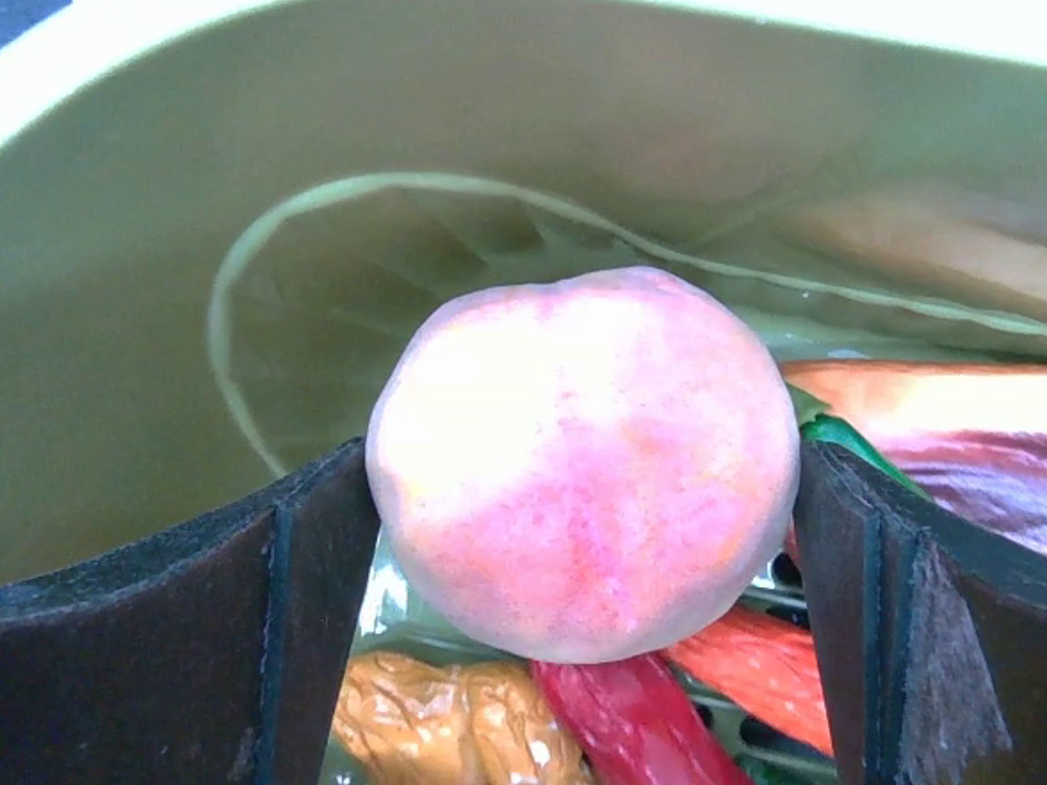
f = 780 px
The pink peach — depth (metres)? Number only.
0.118
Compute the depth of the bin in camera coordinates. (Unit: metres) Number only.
0.096
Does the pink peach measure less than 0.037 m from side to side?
No
